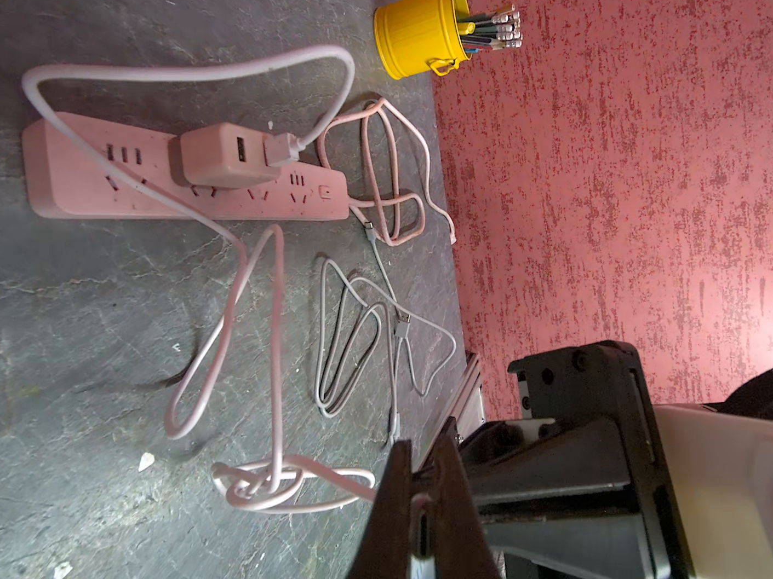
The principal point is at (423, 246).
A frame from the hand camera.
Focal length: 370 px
Prompt: Please provide the x, y, z coordinates, in metres, of the plug adapter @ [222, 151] in a frame centered at the closed fingertips of the gripper and aligned with the camera (x forward, y left, z up).
Response: (0.097, 0.103, 0.097)

Prompt: Find x, y, z, in metres, such that the pink power strip is at the fingertip point plus (x, y, z) along the camera axes x forward, y left, z up.
Response: (0.073, 0.159, 0.075)

